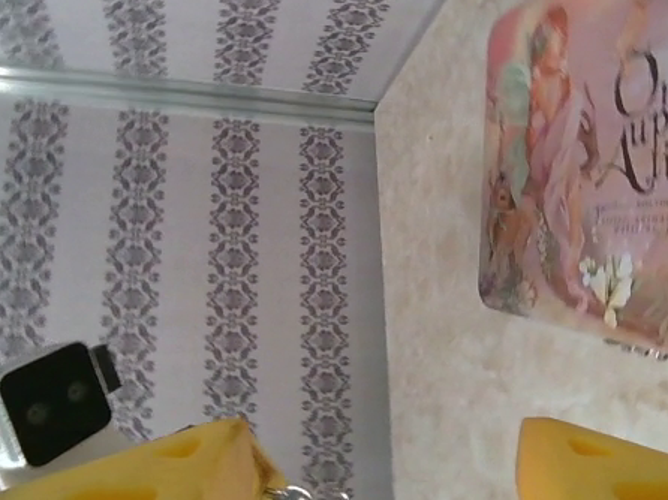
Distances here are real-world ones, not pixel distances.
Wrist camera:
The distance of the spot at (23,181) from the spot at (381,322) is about 537 millimetres.
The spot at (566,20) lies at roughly 280 millimetres from the camera.
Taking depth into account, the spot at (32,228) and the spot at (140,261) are 144 millimetres apart.
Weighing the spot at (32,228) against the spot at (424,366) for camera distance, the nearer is the spot at (424,366).
